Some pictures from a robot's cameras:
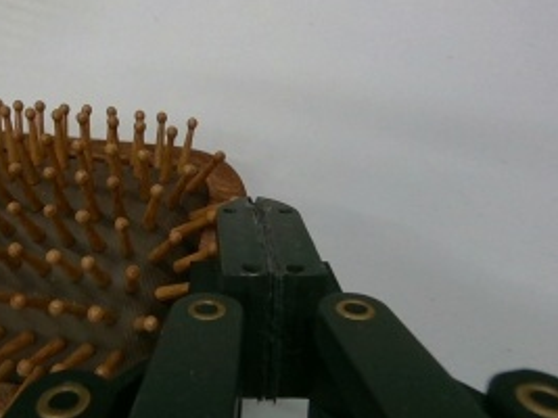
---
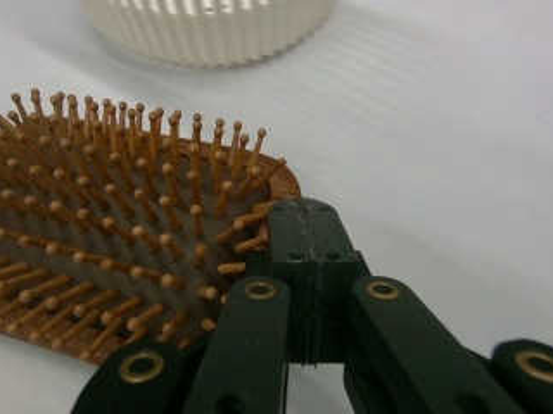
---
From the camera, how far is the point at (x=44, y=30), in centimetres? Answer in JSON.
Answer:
{"estimate_cm": 20.9}
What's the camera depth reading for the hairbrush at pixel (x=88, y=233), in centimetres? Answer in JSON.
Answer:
{"estimate_cm": 9.9}
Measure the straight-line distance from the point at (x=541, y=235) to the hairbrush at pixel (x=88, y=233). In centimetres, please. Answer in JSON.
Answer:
{"estimate_cm": 15.0}
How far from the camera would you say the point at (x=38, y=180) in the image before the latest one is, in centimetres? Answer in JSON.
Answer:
{"estimate_cm": 11.0}
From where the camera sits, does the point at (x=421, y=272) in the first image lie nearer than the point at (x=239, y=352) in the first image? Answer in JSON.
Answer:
{"estimate": false}
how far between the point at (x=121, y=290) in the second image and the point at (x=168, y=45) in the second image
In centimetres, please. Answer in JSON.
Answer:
{"estimate_cm": 12.6}
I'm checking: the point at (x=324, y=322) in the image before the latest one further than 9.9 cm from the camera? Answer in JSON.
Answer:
{"estimate": false}
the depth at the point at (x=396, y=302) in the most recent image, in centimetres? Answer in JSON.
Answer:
{"estimate_cm": 6.6}
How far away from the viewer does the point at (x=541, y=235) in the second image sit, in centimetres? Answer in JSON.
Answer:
{"estimate_cm": 13.6}
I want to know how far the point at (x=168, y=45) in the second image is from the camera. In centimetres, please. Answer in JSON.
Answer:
{"estimate_cm": 17.3}
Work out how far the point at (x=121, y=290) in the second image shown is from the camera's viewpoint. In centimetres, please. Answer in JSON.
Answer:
{"estimate_cm": 9.3}
